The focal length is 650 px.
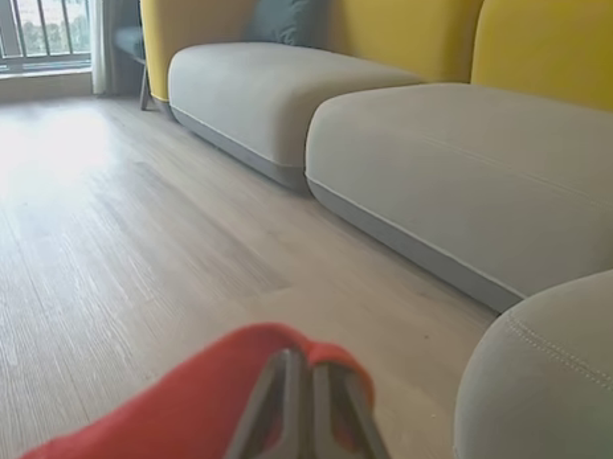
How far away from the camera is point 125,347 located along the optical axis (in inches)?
51.26

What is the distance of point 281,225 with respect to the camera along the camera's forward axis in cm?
189.2

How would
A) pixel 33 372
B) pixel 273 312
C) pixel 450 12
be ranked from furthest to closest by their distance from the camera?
pixel 450 12, pixel 273 312, pixel 33 372

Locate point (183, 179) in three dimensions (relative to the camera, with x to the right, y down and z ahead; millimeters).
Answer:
(-431, -170, 2301)

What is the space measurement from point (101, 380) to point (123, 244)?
0.66 metres

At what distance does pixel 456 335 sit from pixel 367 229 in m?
0.50

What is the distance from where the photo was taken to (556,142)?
1337 mm

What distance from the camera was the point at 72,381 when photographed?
1199 millimetres

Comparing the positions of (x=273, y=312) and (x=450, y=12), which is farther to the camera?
(x=450, y=12)

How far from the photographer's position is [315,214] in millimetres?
1970

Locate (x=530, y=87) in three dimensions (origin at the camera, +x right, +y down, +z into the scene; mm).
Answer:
(641, -405, 1892)

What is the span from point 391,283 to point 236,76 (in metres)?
1.12

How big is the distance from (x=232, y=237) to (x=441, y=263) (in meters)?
0.62

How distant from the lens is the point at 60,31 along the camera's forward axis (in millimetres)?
3890

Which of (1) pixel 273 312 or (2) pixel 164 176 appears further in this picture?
(2) pixel 164 176

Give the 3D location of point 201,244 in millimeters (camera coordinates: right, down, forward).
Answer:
(-288, 43, 1788)

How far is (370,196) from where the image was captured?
166.4 centimetres

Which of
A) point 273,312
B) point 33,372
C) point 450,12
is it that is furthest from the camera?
point 450,12

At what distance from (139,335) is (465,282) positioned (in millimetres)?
712

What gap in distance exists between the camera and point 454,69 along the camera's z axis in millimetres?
2172

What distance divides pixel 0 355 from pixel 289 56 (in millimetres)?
1577

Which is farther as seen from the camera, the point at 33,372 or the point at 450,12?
the point at 450,12

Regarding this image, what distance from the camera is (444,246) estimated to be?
1.43 m
